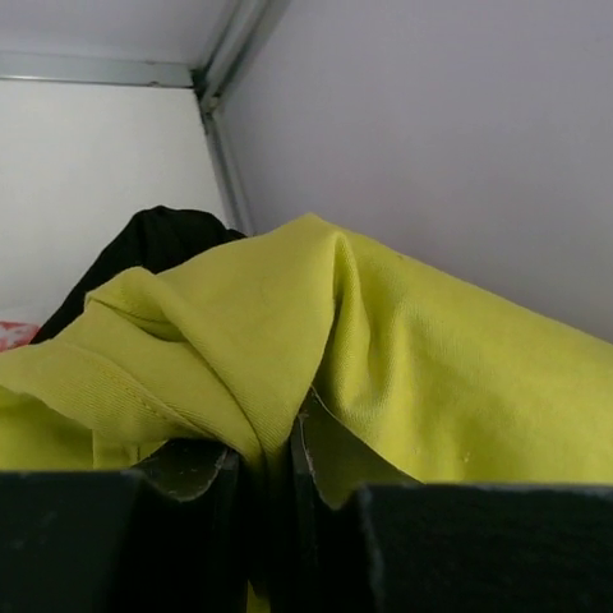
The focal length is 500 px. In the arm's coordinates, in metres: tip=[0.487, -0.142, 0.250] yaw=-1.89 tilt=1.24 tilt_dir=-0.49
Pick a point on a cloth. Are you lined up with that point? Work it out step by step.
Cloth: pixel (160, 236)
Going straight down, the gripper lands at: (270, 378)
Gap right in the picture ≈ -0.029 m
Gap up in the picture ≈ 0.054 m
Picture right, in the arm's axes = (cos(yaw), sin(yaw)) = (cos(-1.89), sin(-1.89)) = (-0.314, -0.949)
Picture up, in the arm's axes = (-sin(yaw), cos(yaw)) = (0.949, -0.314)
Move = gap right × picture right + gap up × picture up = -0.029 × (-0.314, -0.949) + 0.054 × (0.949, -0.314) = (0.060, 0.011) m
Goal = tip + move = (0.487, -0.142) + (0.060, 0.011) = (0.547, -0.131) m
Distance to move = √(0.060² + 0.011²) = 0.061 m
Lined up (within 0.02 m)? 0.061 ≥ 0.02, so no
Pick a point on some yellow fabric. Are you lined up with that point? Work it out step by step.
Yellow fabric: pixel (464, 386)
Going straight down, the gripper lands at: (270, 378)
Gap right in the picture ≈ 0.043 m
Gap up in the picture ≈ -0.004 m
Picture right, in the arm's axes = (cos(yaw), sin(yaw)) = (cos(-1.89), sin(-1.89)) = (-0.314, -0.949)
Picture up, in the arm's axes = (-sin(yaw), cos(yaw)) = (0.949, -0.314)
Move = gap right × picture right + gap up × picture up = 0.043 × (-0.314, -0.949) + (-0.004) × (0.949, -0.314) = (-0.017, -0.040) m
Goal = tip + move = (0.487, -0.142) + (-0.017, -0.040) = (0.470, -0.182) m
Distance to move = √((-0.017)² + (-0.040)²) = 0.043 m
Lined up (within 0.02 m)? 0.043 ≥ 0.02, so no
